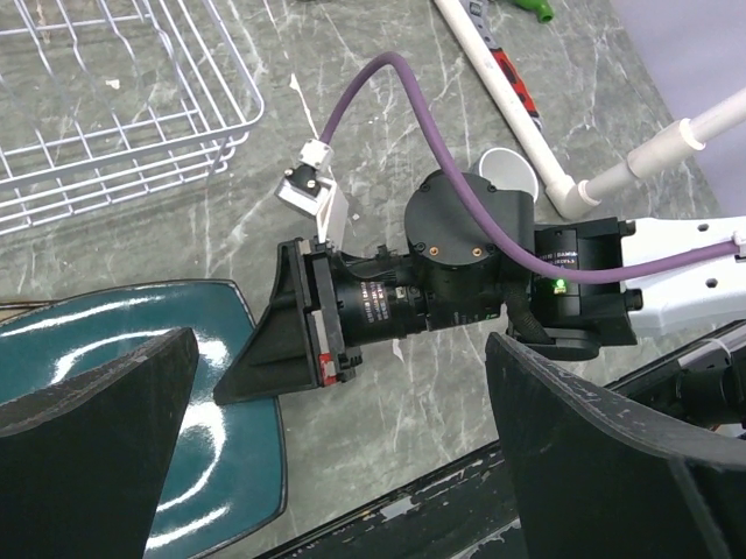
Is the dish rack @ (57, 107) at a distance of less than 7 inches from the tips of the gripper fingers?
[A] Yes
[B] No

B

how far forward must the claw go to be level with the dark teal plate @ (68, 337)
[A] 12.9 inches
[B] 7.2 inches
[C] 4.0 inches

C

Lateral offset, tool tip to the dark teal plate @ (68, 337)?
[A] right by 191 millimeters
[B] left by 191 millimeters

B

